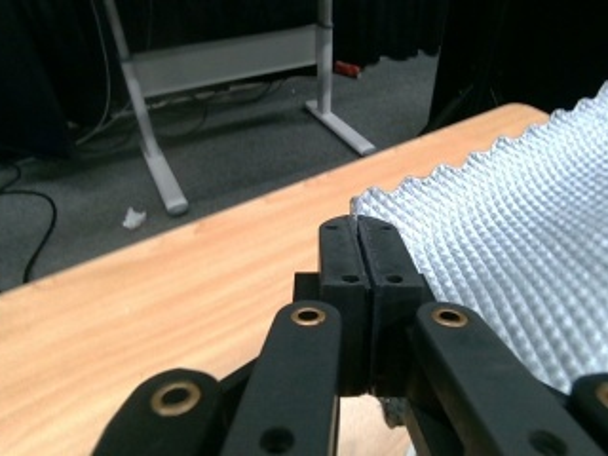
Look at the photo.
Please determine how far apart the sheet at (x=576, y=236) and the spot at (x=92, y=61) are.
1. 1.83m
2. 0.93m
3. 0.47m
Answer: 1.
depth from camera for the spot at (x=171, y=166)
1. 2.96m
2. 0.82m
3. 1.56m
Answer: 3.
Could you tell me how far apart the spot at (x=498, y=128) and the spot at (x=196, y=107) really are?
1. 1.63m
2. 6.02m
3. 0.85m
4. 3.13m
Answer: 1.
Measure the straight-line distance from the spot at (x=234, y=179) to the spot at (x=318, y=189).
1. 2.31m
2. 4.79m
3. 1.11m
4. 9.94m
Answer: 3.
